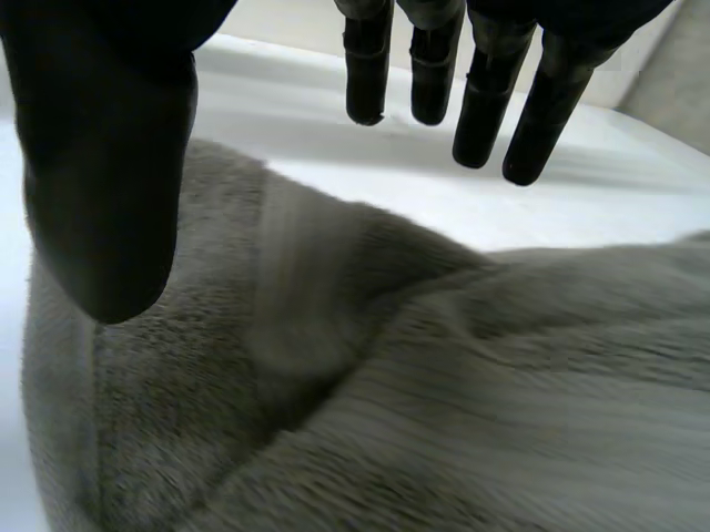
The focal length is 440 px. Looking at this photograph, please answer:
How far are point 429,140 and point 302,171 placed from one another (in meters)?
0.154

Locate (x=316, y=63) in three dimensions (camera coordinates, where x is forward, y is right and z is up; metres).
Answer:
(0.562, -0.044, 0.257)

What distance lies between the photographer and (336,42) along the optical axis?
61.9 cm

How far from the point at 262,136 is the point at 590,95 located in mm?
674

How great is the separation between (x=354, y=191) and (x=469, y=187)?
0.104m

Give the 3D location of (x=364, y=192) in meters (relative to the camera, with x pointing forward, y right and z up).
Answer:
(0.324, 0.010, 0.052)

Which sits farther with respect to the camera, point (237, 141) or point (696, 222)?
point (696, 222)

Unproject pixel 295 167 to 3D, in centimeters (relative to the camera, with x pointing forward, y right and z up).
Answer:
(33.2, -4.2, 7.2)

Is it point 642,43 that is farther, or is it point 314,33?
point 642,43

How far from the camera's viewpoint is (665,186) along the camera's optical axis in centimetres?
48.4

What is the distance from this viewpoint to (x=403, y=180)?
1.148 ft

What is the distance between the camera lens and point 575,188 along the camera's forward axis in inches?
16.18

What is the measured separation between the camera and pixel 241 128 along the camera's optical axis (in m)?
0.367

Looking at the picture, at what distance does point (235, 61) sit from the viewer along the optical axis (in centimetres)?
50.4

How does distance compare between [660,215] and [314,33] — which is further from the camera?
[314,33]

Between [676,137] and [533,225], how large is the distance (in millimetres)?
587

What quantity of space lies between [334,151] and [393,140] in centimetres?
7.0

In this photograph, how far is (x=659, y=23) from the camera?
725 mm

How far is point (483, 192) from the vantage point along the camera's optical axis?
36.2 cm

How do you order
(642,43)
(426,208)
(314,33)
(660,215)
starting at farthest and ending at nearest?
(642,43) → (314,33) → (660,215) → (426,208)

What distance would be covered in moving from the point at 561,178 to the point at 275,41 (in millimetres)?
420

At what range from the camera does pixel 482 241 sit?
11.98 inches

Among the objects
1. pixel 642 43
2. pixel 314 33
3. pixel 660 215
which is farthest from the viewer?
pixel 642 43
